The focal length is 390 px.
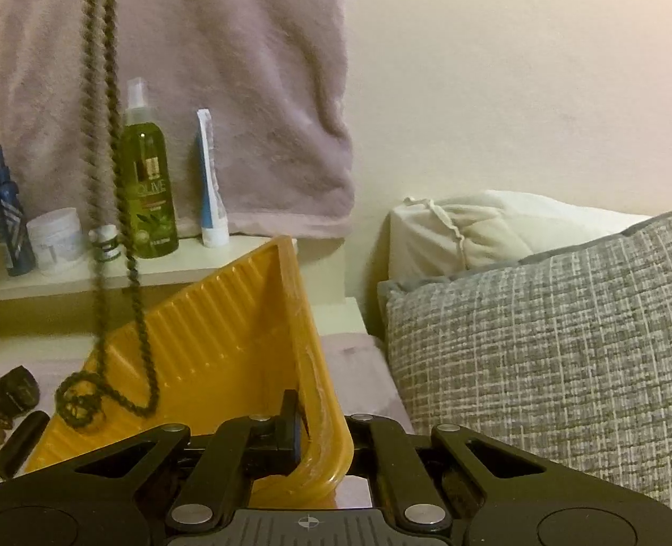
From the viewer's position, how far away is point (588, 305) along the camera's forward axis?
0.229m

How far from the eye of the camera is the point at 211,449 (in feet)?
0.248

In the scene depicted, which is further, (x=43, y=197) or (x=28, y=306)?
(x=28, y=306)

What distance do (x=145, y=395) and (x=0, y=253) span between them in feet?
0.936

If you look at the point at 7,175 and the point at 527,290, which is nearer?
the point at 527,290

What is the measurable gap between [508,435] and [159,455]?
223 mm

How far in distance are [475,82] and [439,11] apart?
0.307 feet

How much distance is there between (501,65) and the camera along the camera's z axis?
0.406 meters

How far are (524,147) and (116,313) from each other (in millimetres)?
549

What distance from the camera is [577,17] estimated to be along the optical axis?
1.242 ft

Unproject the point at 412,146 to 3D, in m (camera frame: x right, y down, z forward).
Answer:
(0.088, -0.146, 0.438)

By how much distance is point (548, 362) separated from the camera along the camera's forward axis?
0.228 m

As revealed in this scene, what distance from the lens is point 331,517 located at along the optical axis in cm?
5.5

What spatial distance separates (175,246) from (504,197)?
0.331 m

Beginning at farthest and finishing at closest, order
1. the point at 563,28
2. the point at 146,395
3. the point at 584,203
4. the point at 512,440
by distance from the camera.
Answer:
the point at 584,203, the point at 563,28, the point at 146,395, the point at 512,440

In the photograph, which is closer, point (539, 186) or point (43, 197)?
point (43, 197)

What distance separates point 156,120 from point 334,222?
8.32 inches

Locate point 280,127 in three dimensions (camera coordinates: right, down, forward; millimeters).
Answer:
(-52, -141, 368)

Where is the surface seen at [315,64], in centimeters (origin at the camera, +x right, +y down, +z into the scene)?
(-1.6, -19.9, 34.4)

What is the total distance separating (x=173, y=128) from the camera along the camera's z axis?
354 millimetres

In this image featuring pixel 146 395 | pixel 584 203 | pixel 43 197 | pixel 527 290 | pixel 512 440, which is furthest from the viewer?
pixel 584 203

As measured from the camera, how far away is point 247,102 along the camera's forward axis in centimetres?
35.4

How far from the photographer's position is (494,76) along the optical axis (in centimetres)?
41.1
